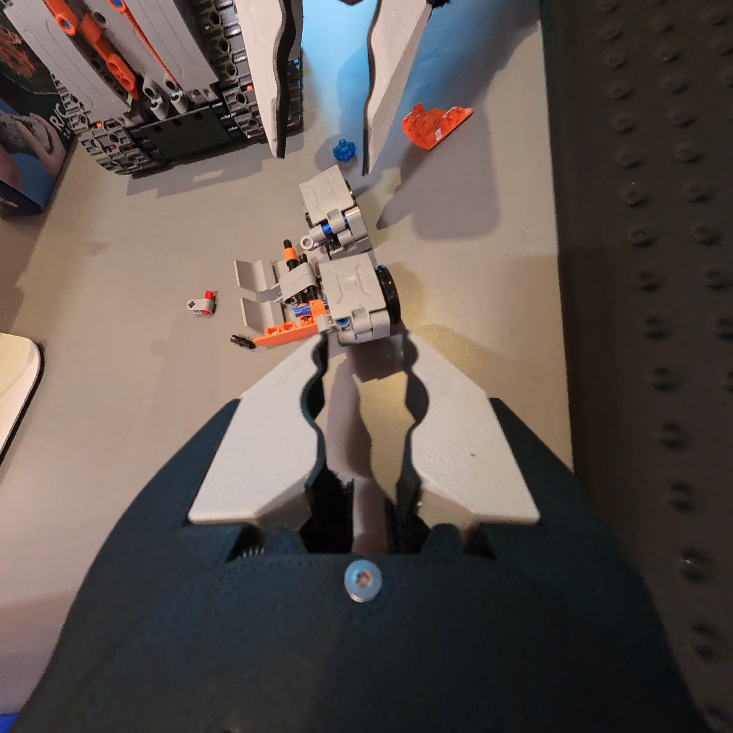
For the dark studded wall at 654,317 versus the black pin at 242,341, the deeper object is the black pin.
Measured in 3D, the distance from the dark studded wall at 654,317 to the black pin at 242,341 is 20.3cm.
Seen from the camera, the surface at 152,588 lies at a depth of 5.2cm.
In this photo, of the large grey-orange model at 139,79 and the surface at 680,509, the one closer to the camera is the surface at 680,509.
